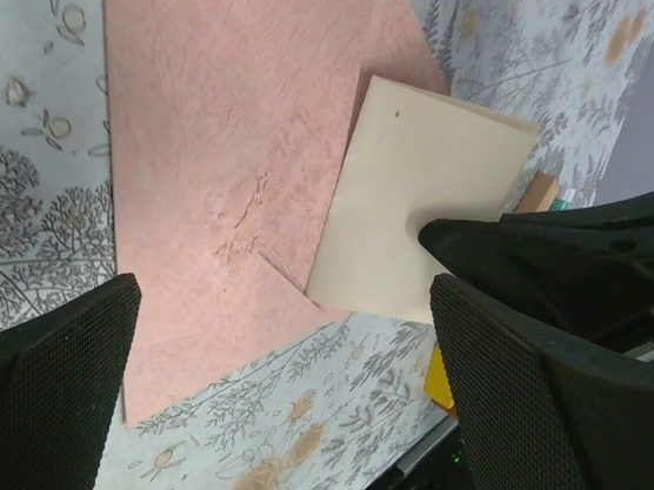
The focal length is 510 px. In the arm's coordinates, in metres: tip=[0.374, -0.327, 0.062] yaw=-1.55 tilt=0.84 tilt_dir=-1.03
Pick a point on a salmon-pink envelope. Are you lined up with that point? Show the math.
Salmon-pink envelope: at (248, 51)
Spot straight below the gripper: (194, 220)
Error right in the image ≈ 0.026 m
Error up in the image ≈ 0.055 m
Image right, in the arm's axes = (cos(yaw), sin(yaw)) = (cos(-1.55), sin(-1.55)) = (0.021, -1.000)
Image up, in the arm's axes = (-sin(yaw), cos(yaw)) = (1.000, 0.021)
Move = error right × image right + error up × image up = 0.026 × (0.021, -1.000) + 0.055 × (1.000, 0.021) = (0.056, -0.025) m
Target = tip + move = (0.374, -0.327) + (0.056, -0.025) = (0.430, -0.352) m
Distance to move = √(0.056² + (-0.025)²) = 0.061 m
Lined up (within 0.02 m)? 0.061 ≥ 0.02, so no
